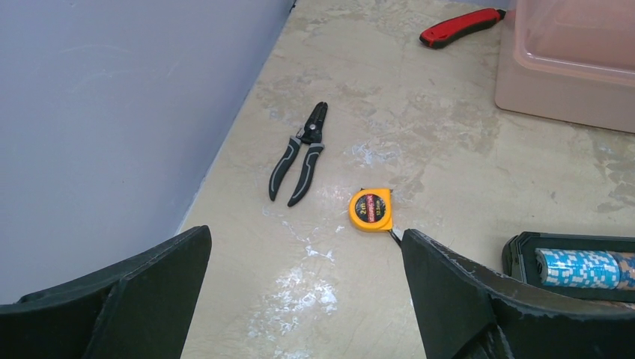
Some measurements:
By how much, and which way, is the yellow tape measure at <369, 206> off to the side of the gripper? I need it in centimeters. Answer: Approximately 7.0 centimeters right.
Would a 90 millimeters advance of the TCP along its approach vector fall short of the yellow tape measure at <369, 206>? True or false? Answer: True
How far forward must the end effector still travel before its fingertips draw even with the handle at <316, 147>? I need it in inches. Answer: The handle at <316, 147>: 10.9 inches.
